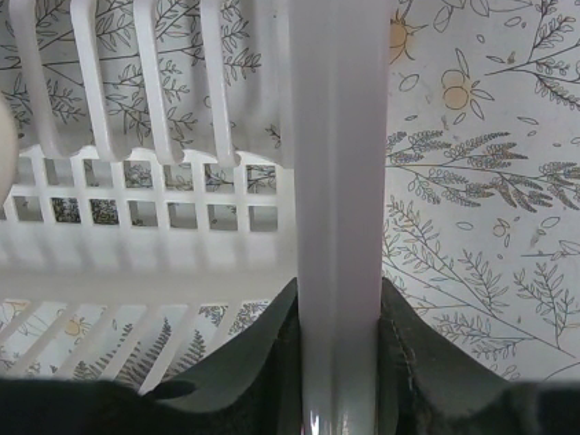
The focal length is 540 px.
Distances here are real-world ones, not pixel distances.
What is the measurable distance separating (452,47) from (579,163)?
0.256 ft

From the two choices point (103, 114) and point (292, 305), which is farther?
point (103, 114)

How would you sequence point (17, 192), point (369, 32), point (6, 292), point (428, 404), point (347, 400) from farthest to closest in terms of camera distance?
point (6, 292) > point (17, 192) > point (347, 400) > point (369, 32) > point (428, 404)

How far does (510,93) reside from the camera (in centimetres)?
22.4

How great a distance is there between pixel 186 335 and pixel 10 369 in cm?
11.4

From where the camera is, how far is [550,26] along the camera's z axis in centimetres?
21.1

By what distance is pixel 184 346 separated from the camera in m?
0.31

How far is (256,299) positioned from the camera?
0.932 feet

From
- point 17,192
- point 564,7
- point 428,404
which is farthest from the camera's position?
point 17,192

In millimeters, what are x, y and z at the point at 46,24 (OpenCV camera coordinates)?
(-109, -87, 250)

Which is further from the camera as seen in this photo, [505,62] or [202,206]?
[202,206]

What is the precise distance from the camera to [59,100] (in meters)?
0.26

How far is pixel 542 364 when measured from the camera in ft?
0.89

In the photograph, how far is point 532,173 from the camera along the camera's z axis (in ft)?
0.77

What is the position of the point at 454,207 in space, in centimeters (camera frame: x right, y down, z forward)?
(7.8, -0.5, 24.9)

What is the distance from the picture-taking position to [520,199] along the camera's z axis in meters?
0.24

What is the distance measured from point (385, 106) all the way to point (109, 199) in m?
0.20

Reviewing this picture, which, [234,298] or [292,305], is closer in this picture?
[292,305]

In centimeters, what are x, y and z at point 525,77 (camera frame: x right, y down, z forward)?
(10.1, -6.0, 22.0)

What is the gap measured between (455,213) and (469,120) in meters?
0.04

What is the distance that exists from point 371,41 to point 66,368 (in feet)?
0.97

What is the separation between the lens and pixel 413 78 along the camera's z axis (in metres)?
0.23

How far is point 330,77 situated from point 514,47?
0.16 m
